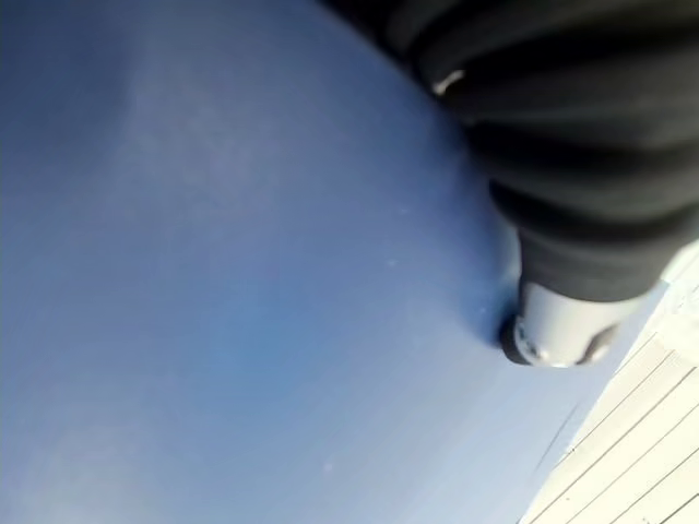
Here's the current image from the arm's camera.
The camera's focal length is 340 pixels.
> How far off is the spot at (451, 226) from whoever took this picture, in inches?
5.0
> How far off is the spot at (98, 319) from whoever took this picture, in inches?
2.8
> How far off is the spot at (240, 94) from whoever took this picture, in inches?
2.8
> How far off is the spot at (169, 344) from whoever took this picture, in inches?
3.1
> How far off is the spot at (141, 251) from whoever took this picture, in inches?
2.7
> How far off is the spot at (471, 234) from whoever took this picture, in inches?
5.2
